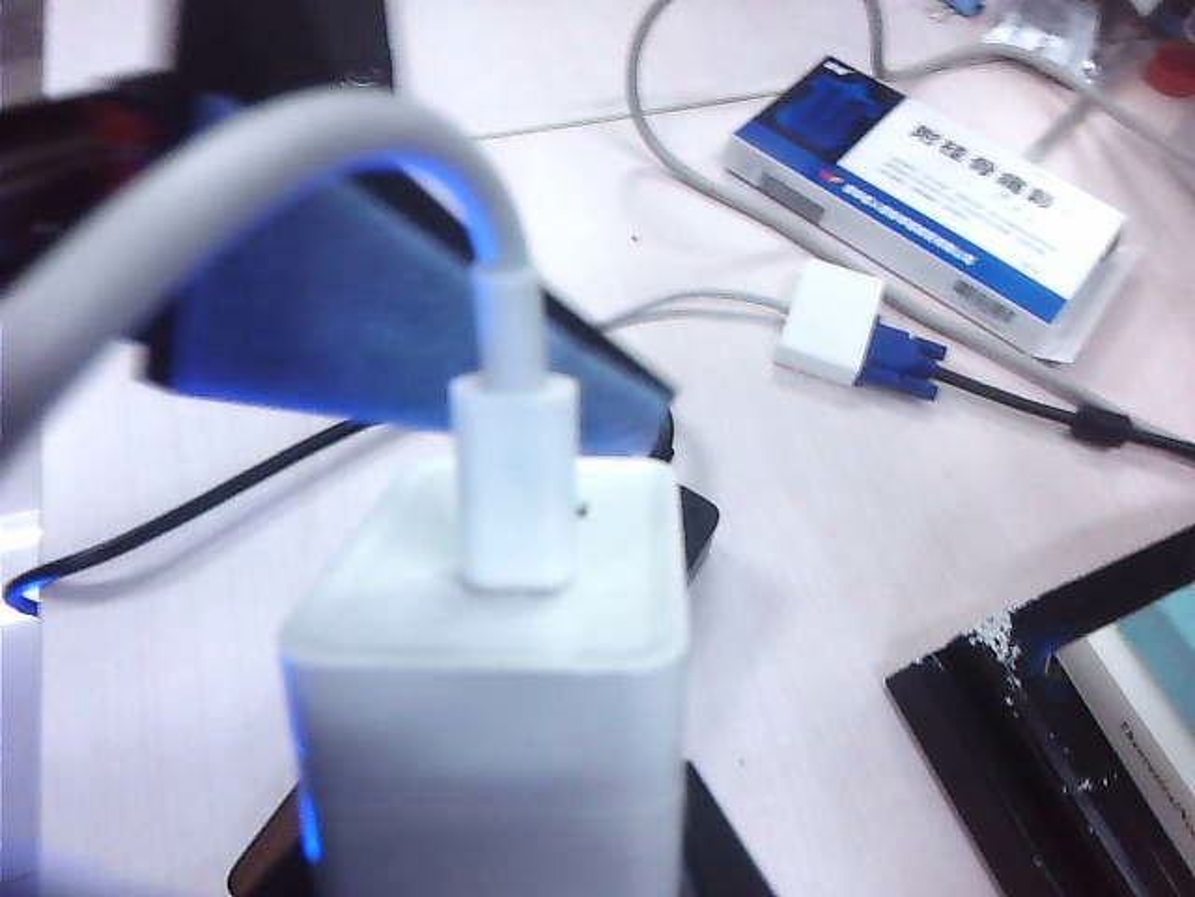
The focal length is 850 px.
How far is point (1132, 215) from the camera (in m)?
0.48
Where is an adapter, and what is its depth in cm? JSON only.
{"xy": [841, 327], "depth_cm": 40.5}
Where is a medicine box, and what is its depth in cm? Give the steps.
Location: (923, 178)
Endpoints: (773, 101), (1105, 303)
Span in the image = √((1105 - 773)² + (303 - 101)²) = 389 px
True span ≈ 20.1 cm
Distance = focal length × true span / span in the image = 850 × 20.1 / 389 = 43.9 cm
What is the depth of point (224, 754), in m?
0.31
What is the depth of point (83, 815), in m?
0.30
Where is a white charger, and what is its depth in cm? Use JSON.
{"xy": [495, 692], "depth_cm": 6.8}
